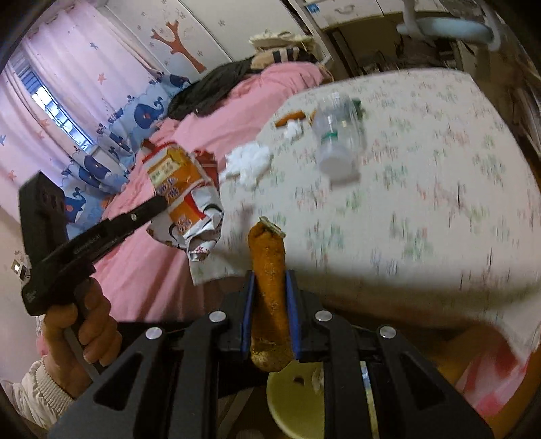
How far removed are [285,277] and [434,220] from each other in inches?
5.48

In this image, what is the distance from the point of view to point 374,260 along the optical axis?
0.506 feet

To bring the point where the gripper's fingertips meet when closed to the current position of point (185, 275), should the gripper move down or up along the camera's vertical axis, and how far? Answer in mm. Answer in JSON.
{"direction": "down", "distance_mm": 48}

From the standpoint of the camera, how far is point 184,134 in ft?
2.077

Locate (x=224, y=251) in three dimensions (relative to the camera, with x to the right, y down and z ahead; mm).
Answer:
(-67, 36, 295)

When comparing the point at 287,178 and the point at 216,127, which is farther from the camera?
the point at 216,127

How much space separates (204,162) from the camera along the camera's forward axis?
0.221 metres

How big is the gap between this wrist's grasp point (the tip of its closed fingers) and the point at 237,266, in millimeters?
197

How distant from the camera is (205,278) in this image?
1.121 feet

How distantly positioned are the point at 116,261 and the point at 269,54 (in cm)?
96.1

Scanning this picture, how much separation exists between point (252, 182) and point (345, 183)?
14.9 centimetres

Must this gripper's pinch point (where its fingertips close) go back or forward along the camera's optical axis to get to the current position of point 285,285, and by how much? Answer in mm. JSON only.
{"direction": "back", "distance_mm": 20}

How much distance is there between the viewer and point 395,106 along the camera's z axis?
26.1 centimetres

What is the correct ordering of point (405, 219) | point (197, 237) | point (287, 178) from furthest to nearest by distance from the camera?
point (287, 178) > point (197, 237) > point (405, 219)

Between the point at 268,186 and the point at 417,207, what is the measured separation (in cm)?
20.3

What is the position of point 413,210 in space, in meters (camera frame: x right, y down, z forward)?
(0.129, -0.015, 0.156)

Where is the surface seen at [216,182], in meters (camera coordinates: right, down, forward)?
(-0.060, -0.050, 0.221)

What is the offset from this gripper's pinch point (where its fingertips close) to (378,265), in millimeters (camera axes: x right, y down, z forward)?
(86, -6, 22)

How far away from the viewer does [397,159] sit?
20.1 centimetres

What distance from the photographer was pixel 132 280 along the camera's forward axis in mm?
308

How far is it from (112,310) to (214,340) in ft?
1.248

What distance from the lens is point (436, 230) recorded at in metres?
0.133

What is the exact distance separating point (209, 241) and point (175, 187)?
6.5cm

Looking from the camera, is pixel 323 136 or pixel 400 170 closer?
pixel 400 170

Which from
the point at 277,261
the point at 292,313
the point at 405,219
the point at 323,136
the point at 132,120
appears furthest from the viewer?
the point at 132,120

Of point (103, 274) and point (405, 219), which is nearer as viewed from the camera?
point (405, 219)

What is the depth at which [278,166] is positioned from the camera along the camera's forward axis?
0.322m
